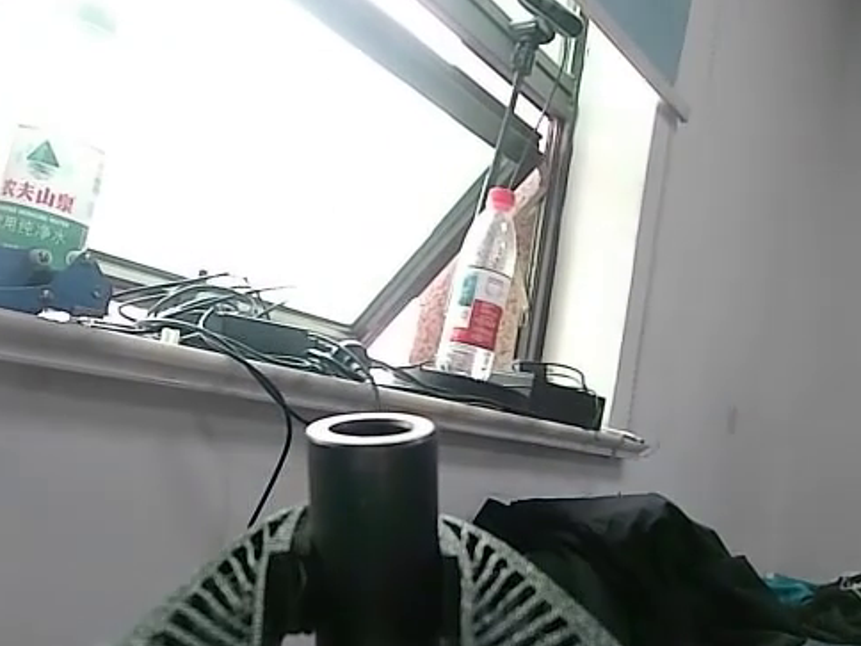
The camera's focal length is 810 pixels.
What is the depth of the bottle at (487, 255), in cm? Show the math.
Physical size ≈ 24.4 cm
Opposite edges: (462, 374), (502, 186)
Size in the image = √((502 - 462)² + (374 - 186)²) = 192 px
Distance from the camera = focal length · physical size / size in the image = 810 · 24.4 / 192 = 102.9 cm
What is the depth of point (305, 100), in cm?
92.2
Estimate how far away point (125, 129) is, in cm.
75.5
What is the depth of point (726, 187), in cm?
150.5
